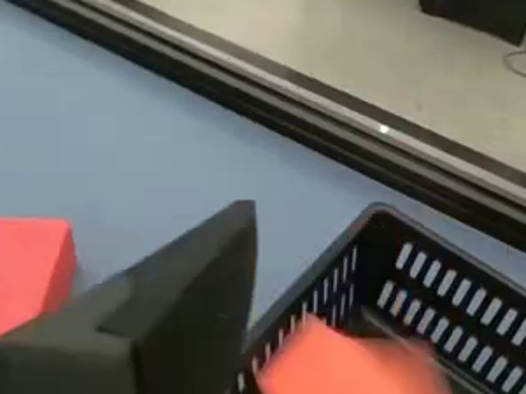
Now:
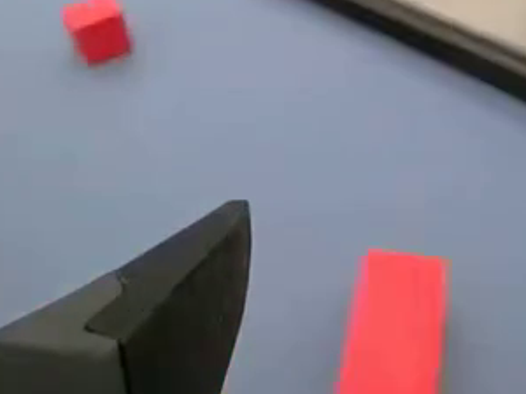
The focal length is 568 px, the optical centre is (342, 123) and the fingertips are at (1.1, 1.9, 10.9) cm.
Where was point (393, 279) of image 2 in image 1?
[16, 237]
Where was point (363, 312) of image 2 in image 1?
out of view
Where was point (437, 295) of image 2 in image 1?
[55, 247]
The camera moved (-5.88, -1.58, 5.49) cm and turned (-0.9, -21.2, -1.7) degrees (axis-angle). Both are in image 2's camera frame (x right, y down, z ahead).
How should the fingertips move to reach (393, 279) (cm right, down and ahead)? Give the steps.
In image 1: (16, 237)
Lens distortion: small
With the camera's turn undone = (16, 237) rotated by (0.9, 21.2, 1.7) degrees = (253, 209)
Shift in x = 253 - 393 = -140 px
Pixels from centre = 253 - 342 = -89 px
Depth = (focal length * move right - pixels from centre * move ahead) / shift = (568 * (-5.88) - (-89) * 5.49) / (-140) = (-3339.84 - (-488.61)) / (-140) = -2851.23 / (-140) = 20.4 cm
Right of the camera = (x - centre x) * depth / focal length = (393 - 342) * 20.4 / 568 = 1.8 cm
Down from the camera = (y - centre y) * depth / focal length = (279 - 123) * 20.4 / 568 = 5.6 cm
From the fingertips = (right, down, depth) - fingertips = (1.8, 5.6, 20.4) - (1.1, 1.9, 10.9) = (0.7, 3.7, 9.5) cm
Would the fingertips close on that exact spot? no
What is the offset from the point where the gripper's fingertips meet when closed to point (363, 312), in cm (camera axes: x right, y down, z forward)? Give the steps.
In image 1: out of view, so can't triangulate
Depth by eye ~ 19.1 cm
Right of the camera = (x - centre x) * depth / focal length = (363 - 342) * 19.1 / 568 = 0.7 cm
Down from the camera = (y - centre y) * depth / focal length = (312 - 123) * 19.1 / 568 = 6.4 cm
From the fingertips = (right, down, depth) - fingertips = (0.7, 6.4, 19.1) - (1.1, 1.9, 10.9) = (-0.4, 4.5, 8.2) cm
Would the fingertips close on that exact spot? no
